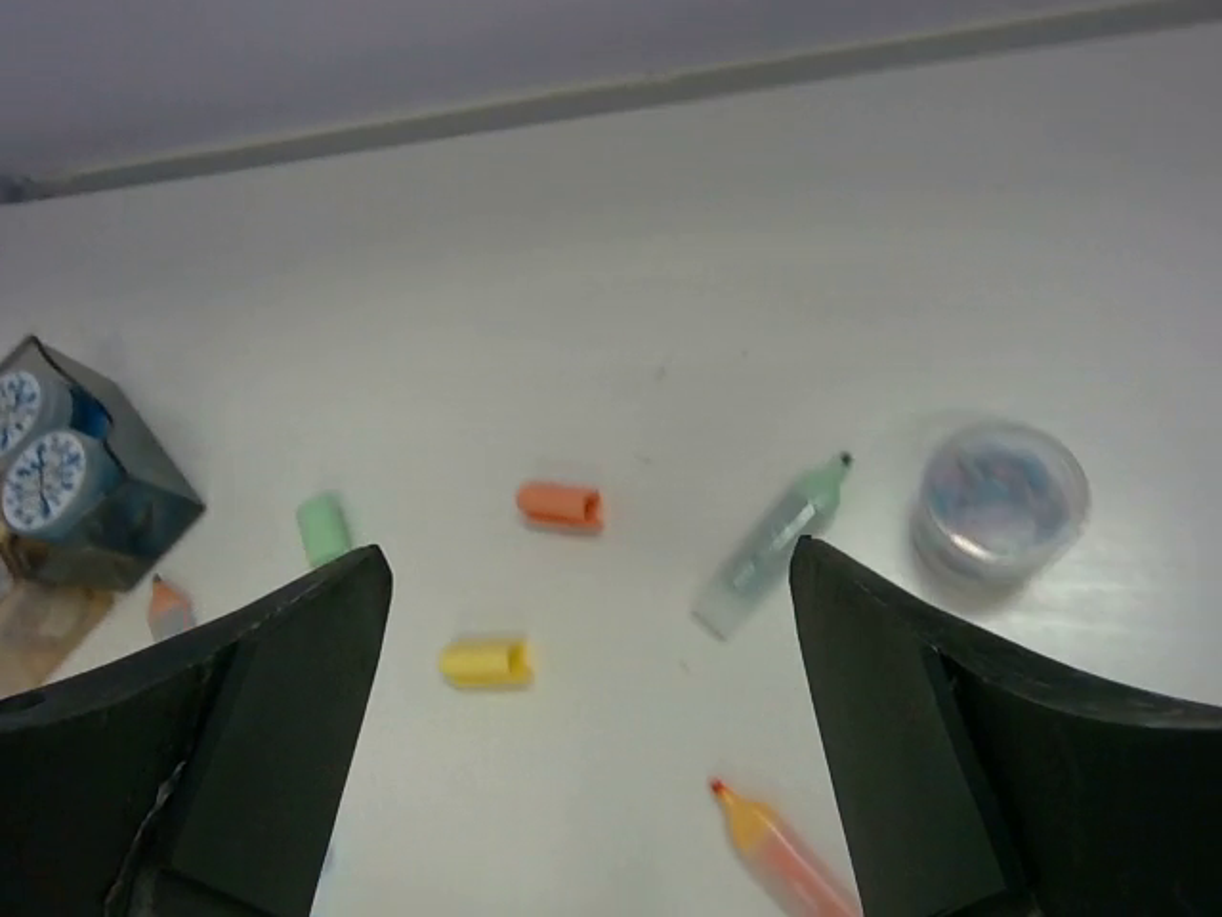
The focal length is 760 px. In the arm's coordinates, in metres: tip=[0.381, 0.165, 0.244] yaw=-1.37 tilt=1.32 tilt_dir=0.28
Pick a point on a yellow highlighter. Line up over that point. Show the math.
Yellow highlighter: pixel (774, 854)
Going straight down, the gripper lands at: (752, 702)
Gap right in the image: about 0.004 m
Gap up in the image: about -0.061 m
Image right, in the arm's axes = (cos(yaw), sin(yaw)) = (cos(-1.37), sin(-1.37)) = (0.199, -0.980)
Image up, in the arm's axes = (-sin(yaw), cos(yaw)) = (0.980, 0.199)
Move = gap right * image right + gap up * image up = 0.004 * (0.199, -0.980) + (-0.061) * (0.980, 0.199) = (-0.059, -0.016) m
New position = tip + move = (0.381, 0.165) + (-0.059, -0.016) = (0.322, 0.149) m
Distance to move = sqrt((-0.059)^2 + (-0.016)^2) = 0.061 m
Already lined up (within 0.02 m)? 0.061 >= 0.02, so no
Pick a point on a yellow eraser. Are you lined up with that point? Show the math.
Yellow eraser: pixel (472, 663)
Going straight down, the gripper lands at: (752, 702)
Gap right in the image: about -0.129 m
Gap up in the image: about 0.022 m
Image right, in the arm's axes = (cos(yaw), sin(yaw)) = (cos(-1.37), sin(-1.37)) = (0.199, -0.980)
Image up, in the arm's axes = (-sin(yaw), cos(yaw)) = (0.980, 0.199)
Move = gap right * image right + gap up * image up = -0.129 * (0.199, -0.980) + 0.022 * (0.980, 0.199) = (-0.004, 0.131) m
New position = tip + move = (0.381, 0.165) + (-0.004, 0.131) = (0.377, 0.296) m
Distance to move = sqrt((-0.004)^2 + 0.131^2) = 0.131 m
Lined up (within 0.02 m)? 0.131 >= 0.02, so no
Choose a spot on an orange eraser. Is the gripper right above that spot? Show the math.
Orange eraser: pixel (548, 505)
Going straight down, the gripper lands at: (752, 702)
Gap right in the image: about -0.090 m
Gap up in the image: about 0.098 m
Image right, in the arm's axes = (cos(yaw), sin(yaw)) = (cos(-1.37), sin(-1.37)) = (0.199, -0.980)
Image up, in the arm's axes = (-sin(yaw), cos(yaw)) = (0.980, 0.199)
Move = gap right * image right + gap up * image up = -0.090 * (0.199, -0.980) + 0.098 * (0.980, 0.199) = (0.078, 0.108) m
New position = tip + move = (0.381, 0.165) + (0.078, 0.108) = (0.459, 0.273) m
Distance to move = sqrt(0.078^2 + 0.108^2) = 0.133 m
Lined up (within 0.02 m)? 0.133 >= 0.02, so no
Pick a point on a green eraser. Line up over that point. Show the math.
Green eraser: pixel (319, 516)
Going straight down, the gripper lands at: (752, 702)
Gap right in the image: about -0.229 m
Gap up in the image: about 0.109 m
Image right, in the arm's axes = (cos(yaw), sin(yaw)) = (cos(-1.37), sin(-1.37)) = (0.199, -0.980)
Image up, in the arm's axes = (-sin(yaw), cos(yaw)) = (0.980, 0.199)
Move = gap right * image right + gap up * image up = -0.229 * (0.199, -0.980) + 0.109 * (0.980, 0.199) = (0.061, 0.246) m
New position = tip + move = (0.381, 0.165) + (0.061, 0.246) = (0.442, 0.411) m
Distance to move = sqrt(0.061^2 + 0.246^2) = 0.253 m
Already lined up (within 0.02 m)? 0.253 >= 0.02, so no
